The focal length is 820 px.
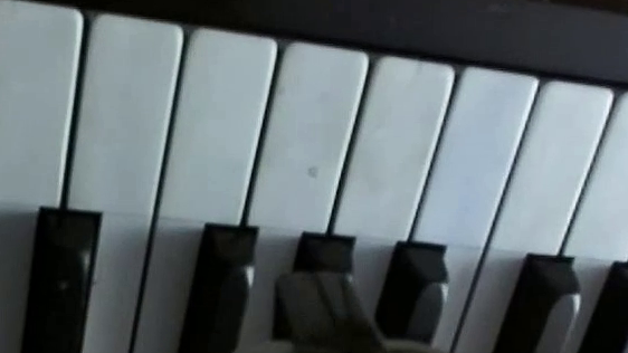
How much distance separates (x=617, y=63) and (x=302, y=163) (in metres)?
0.086

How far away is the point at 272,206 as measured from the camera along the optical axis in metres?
0.210

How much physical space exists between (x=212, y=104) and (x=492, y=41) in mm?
72

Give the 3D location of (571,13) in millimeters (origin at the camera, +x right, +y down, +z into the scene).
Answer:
(62, -40, 223)

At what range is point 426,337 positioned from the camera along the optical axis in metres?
0.224

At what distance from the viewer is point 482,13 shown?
0.214 m

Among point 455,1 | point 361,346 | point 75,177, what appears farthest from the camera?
point 455,1

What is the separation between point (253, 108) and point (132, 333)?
66 mm

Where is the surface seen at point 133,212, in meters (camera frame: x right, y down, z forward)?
(-0.044, 0.009, 0.197)

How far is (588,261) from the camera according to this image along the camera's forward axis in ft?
0.813

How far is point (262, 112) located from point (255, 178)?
1.7 cm

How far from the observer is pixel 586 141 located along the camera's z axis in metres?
0.235

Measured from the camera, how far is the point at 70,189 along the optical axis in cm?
19.0

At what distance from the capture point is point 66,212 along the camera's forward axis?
0.628 feet

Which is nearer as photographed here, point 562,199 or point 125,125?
point 125,125

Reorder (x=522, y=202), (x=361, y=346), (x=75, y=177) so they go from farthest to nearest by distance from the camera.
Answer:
(x=522, y=202) → (x=75, y=177) → (x=361, y=346)

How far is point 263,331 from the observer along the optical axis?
0.219m

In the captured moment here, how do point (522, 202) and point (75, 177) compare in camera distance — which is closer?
point (75, 177)

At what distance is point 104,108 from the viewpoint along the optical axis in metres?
0.188

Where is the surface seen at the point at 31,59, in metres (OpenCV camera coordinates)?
(-0.063, -0.027, 0.179)

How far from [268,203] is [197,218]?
1.9 centimetres

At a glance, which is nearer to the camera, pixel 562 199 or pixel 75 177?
pixel 75 177
